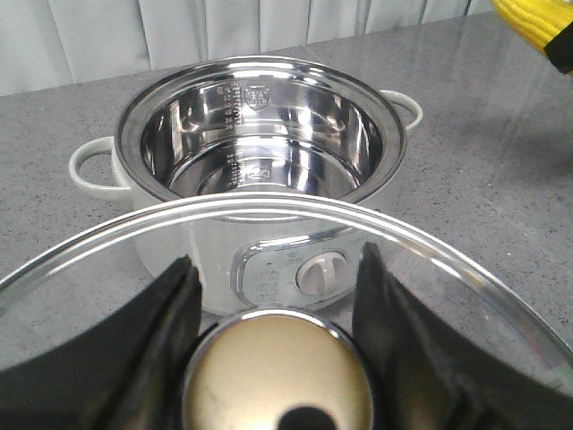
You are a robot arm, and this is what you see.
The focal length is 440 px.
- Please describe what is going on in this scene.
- A shiny metal pot with two side handles sits open and empty on a speckled grey surface. In the foreground, dark gripper fingers are around the tan knob of a clear lid with a metal rim. Part of another object reaches in from the upper right.
- How far back from the lens is the point at (338, 265) in inches?
- About 12.2 inches.
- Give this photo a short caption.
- Gripper holding a clear lid near an open pot
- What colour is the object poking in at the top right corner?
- Yellow
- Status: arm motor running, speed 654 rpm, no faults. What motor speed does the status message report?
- 654 rpm
